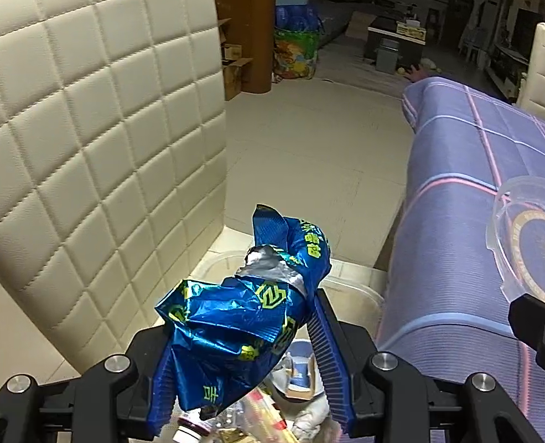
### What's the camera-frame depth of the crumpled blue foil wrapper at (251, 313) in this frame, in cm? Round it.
Somewhere near 9 cm.

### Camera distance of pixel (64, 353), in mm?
311 mm.

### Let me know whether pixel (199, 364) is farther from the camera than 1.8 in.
Yes

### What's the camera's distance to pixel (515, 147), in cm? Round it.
37 cm, roughly.

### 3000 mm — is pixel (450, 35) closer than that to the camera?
No

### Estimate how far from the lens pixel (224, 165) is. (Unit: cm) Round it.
Roughly 54 cm from the viewpoint.

